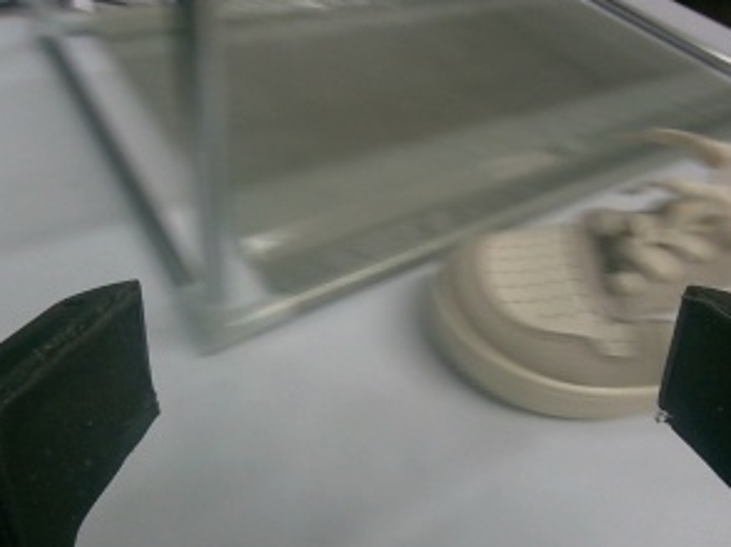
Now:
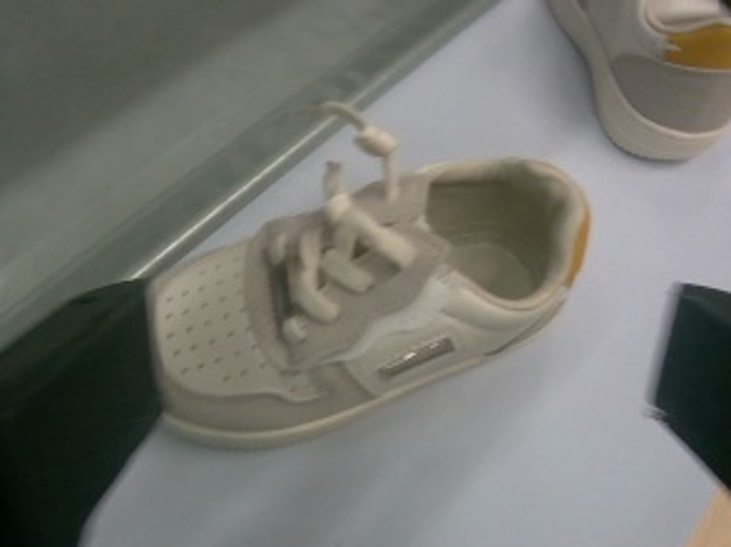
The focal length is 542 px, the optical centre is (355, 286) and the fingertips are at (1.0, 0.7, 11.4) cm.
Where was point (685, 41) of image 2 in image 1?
out of view
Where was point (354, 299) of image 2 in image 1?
[688, 267]
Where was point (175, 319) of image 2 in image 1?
[498, 262]
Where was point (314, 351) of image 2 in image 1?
[644, 304]
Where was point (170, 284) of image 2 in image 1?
[488, 239]
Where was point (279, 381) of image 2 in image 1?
[598, 330]
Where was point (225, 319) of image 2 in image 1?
[546, 270]
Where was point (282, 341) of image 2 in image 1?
[609, 292]
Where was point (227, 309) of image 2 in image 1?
[549, 263]
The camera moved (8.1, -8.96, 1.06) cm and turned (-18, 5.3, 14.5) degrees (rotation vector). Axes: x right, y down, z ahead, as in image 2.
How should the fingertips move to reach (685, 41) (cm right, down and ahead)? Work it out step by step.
Same point in image 1: out of view, so can't triangulate
Estimated depth ≈ 22.4 cm
Right of the camera ≈ 13.8 cm
Down from the camera ≈ -10.3 cm
From the fingertips = (right, down, depth) − fingertips = (13.8, -10.3, 22.4) − (1.0, 0.7, 11.4) = (12.8, -11.0, 11.0) cm
Would the fingertips close on that exact spot? no
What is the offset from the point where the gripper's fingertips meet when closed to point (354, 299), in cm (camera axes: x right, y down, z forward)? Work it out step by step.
Same point in image 1: (688, 267)
Lens distortion: small
Without the rotation = (688, 267) rotated by (18, -5.3, -14.5) degrees = (610, 14)
Parallax in y = 14 − 299 = -285 px
Pixels from centre = 14 − 286 = -272 px
Depth = (focal length × move down − pixels from centre × move ahead) / parallax = (542 × (-8.96) − (-272) × 1.06) / (-285) = (-4856.32 − (-288.32)) / (-285) = -4568 / (-285) = 16.0 cm
Right of the camera = (x − centre x) × depth / focal length = (354 − 355) × 16.0 / 542 = 0.0 cm
Down from the camera = (y − centre y) × depth / focal length = (299 − 286) × 16.0 / 542 = 0.4 cm
From the fingertips = (right, down, depth) − fingertips = (0.0, 0.4, 16.0) − (1.0, 0.7, 11.4) = (-1.0, -0.3, 4.6) cm
Would the fingertips close on that exact spot? no
